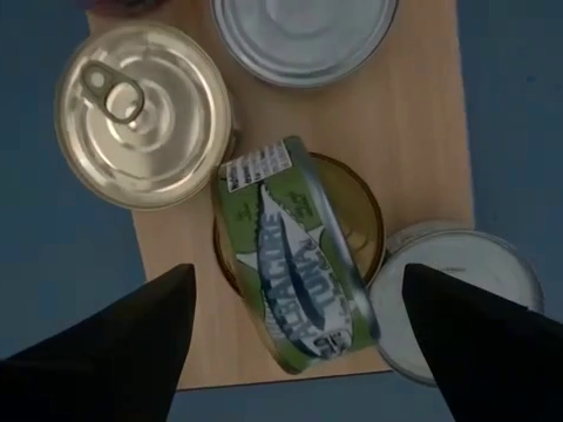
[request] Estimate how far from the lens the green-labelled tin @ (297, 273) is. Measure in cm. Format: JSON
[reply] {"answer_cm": 11.0}
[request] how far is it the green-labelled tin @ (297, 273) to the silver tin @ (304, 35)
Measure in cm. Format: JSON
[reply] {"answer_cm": 10.0}
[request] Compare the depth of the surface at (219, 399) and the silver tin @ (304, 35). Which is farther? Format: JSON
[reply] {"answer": "surface at (219, 399)"}
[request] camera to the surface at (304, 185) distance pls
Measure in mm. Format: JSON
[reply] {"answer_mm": 114}
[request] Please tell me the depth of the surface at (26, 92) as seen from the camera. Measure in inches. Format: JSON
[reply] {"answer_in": 10.3}
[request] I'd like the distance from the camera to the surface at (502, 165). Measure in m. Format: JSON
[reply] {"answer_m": 0.245}
